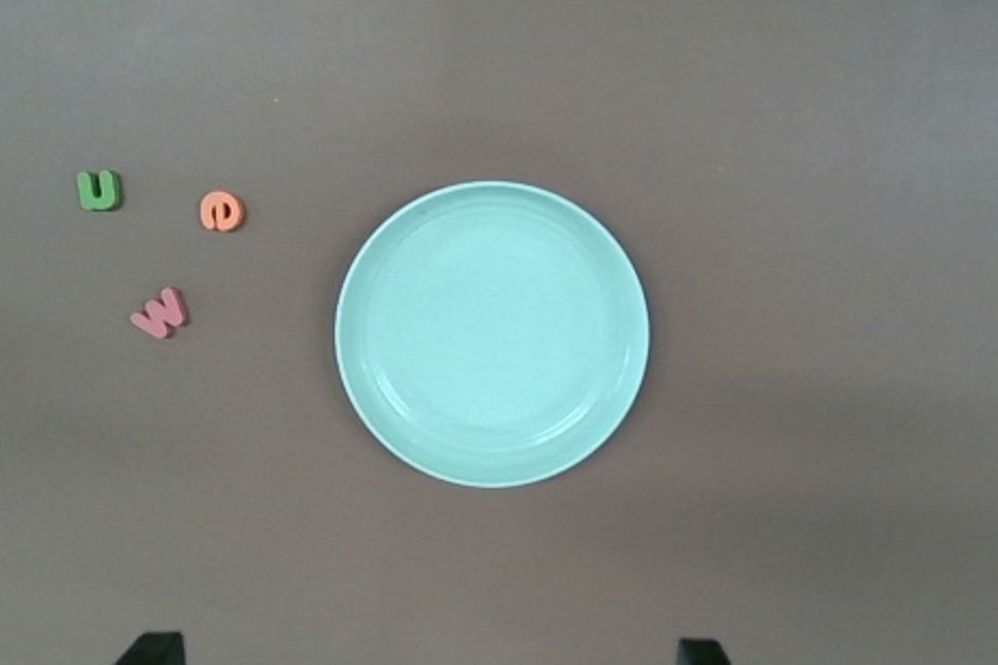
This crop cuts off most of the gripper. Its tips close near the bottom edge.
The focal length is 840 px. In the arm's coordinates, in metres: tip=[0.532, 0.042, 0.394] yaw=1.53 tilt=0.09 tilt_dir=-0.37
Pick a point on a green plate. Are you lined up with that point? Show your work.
Green plate: at (491, 335)
Going straight down, the gripper lands at: (488, 325)
Gap right in the image ≈ 0.002 m
Gap up in the image ≈ -0.007 m
Image right, in the arm's axes = (cos(yaw), sin(yaw)) = (cos(1.53), sin(1.53)) = (0.041, 0.999)
Image up, in the arm's axes = (-sin(yaw), cos(yaw)) = (-0.999, 0.041)
Move = gap right * image right + gap up * image up = 0.002 * (0.041, 0.999) + (-0.007) * (-0.999, 0.041) = (0.007, 0.002) m
Target = tip + move = (0.532, 0.042) + (0.007, 0.002) = (0.539, 0.044) m
Distance to move = sqrt(0.007^2 + 0.002^2) = 0.007 m
Lined up (within 0.02 m)? 0.007 < 0.02, so yes
